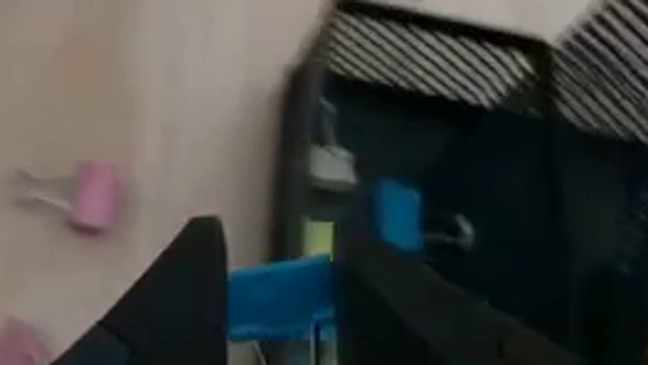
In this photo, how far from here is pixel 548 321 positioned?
157 millimetres

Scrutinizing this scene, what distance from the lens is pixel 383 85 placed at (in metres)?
0.214

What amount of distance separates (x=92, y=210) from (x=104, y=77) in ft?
0.116

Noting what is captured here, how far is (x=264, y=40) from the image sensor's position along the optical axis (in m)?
0.211

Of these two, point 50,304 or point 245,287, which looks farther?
point 50,304

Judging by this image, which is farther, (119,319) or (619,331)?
(619,331)

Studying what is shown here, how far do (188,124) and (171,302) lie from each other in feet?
0.391

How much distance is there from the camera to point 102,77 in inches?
7.51

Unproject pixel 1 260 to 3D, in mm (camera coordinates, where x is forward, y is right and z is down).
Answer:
(166, -69, 17)

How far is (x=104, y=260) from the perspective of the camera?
0.174m

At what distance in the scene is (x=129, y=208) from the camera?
0.591 feet

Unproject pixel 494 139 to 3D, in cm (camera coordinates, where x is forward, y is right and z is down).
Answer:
(19.6, 3.9, -1.0)

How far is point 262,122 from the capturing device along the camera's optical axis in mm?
201

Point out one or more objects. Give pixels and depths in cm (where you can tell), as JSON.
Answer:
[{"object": "black mesh organizer", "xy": [439, 262]}, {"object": "small blue clip", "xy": [264, 297], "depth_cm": 10.2}]

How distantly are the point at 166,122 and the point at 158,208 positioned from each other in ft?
0.074

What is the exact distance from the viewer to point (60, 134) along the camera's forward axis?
181 millimetres
